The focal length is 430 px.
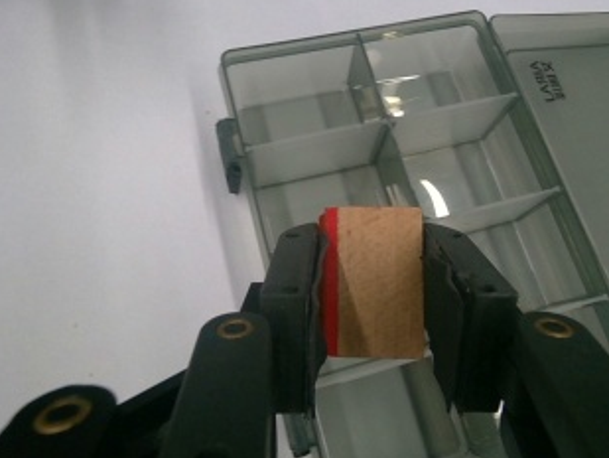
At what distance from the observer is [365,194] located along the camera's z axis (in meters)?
0.218

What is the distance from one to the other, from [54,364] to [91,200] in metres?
0.076

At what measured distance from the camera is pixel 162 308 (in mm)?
200

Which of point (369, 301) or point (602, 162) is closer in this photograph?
point (369, 301)

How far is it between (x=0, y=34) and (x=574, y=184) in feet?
1.038

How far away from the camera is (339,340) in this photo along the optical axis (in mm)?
85

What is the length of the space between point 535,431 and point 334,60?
187 millimetres

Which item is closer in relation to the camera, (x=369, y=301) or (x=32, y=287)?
(x=369, y=301)

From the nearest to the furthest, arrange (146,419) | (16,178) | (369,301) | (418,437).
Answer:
(146,419) → (369,301) → (418,437) → (16,178)

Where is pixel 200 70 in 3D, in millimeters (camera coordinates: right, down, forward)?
(-56, -86, 238)

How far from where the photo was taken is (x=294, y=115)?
0.230 m

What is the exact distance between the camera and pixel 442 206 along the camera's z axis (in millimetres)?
219

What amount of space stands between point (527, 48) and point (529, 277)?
12.5 cm

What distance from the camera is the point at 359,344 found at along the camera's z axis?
0.084 metres

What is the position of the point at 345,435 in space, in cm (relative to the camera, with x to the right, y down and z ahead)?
(1.8, 9.0, 18.6)

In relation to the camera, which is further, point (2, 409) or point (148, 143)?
point (148, 143)

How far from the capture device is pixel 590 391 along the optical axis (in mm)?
51

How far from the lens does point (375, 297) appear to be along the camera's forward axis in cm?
8.4

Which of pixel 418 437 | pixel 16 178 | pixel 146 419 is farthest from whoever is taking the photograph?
pixel 16 178

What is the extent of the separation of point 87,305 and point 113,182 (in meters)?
0.060

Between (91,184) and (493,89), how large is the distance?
0.205 metres

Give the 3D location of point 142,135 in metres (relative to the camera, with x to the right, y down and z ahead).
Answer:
(-0.082, -0.048, 0.225)

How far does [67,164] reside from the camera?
219mm
